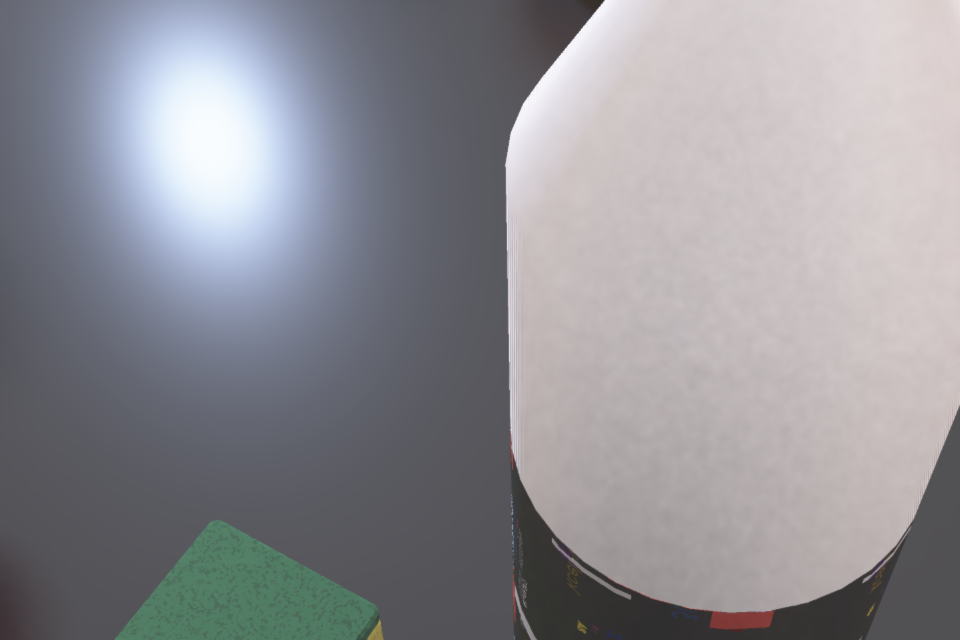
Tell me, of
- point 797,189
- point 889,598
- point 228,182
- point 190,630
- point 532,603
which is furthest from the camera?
point 228,182

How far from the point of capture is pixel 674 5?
0.208 m

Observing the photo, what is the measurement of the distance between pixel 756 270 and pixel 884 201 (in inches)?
0.82

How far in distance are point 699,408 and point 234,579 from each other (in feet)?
0.771

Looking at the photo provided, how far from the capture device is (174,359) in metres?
0.517

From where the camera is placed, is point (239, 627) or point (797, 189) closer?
point (797, 189)

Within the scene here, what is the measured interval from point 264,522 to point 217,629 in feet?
0.197

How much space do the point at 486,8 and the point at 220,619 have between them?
318 mm

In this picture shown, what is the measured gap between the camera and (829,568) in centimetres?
27.2

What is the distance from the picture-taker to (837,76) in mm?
201

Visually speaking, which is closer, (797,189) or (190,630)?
(797,189)

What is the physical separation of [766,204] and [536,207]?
0.042m

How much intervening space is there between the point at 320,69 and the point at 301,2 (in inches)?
1.80

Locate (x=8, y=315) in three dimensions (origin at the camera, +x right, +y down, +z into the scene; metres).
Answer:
(-0.173, -0.002, 0.532)

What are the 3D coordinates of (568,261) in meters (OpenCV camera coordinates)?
(0.014, -0.009, 0.229)

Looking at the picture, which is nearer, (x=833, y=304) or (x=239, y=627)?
(x=833, y=304)

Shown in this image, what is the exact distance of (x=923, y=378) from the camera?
23.0 centimetres

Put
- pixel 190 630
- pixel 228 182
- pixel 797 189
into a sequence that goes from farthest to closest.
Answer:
pixel 228 182 > pixel 190 630 > pixel 797 189

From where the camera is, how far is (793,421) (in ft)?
0.751

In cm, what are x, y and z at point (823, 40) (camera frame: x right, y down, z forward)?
(4.7, -3.8, 19.9)

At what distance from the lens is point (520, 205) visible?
240 mm

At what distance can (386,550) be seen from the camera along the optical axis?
467 mm

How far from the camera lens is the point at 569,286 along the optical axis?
9.04 inches
